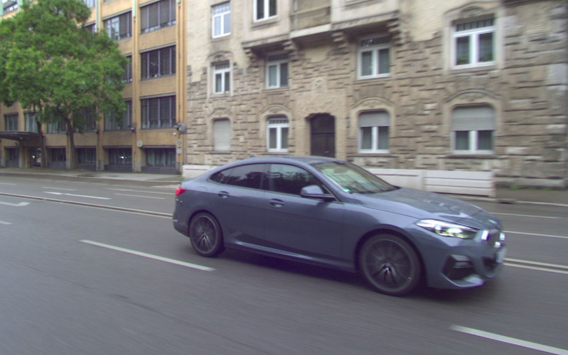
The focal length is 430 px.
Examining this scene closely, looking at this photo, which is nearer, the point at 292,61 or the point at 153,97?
the point at 292,61

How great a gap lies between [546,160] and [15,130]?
188ft

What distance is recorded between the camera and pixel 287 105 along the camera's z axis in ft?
73.3

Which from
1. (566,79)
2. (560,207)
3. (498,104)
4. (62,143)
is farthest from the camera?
(62,143)

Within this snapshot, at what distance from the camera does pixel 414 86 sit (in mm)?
18890

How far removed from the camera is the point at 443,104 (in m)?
18.3

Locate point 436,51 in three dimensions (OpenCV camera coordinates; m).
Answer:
(6.13, -5.02, 18.29)

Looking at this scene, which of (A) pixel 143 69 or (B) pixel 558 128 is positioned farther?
(A) pixel 143 69

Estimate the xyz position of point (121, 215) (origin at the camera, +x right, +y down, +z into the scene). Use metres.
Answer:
(-3.96, 0.91, 10.16)

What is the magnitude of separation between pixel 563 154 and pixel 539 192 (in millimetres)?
1679

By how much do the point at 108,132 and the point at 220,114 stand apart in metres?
19.9

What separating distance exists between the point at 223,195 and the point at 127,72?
36.5m

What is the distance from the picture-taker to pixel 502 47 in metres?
17.0

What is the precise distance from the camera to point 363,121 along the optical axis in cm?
2054

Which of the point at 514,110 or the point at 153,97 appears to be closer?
the point at 514,110

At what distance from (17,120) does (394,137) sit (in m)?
50.2

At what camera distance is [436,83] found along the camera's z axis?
1841 cm

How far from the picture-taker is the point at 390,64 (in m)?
19.4

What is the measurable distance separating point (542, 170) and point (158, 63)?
31.5 meters

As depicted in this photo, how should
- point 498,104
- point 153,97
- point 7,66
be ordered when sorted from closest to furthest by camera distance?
point 498,104, point 7,66, point 153,97

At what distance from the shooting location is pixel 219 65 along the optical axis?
84.0 feet

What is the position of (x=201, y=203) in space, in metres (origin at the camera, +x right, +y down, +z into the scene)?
(-1.17, 0.36, 6.07)

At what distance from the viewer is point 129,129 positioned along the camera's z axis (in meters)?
36.5
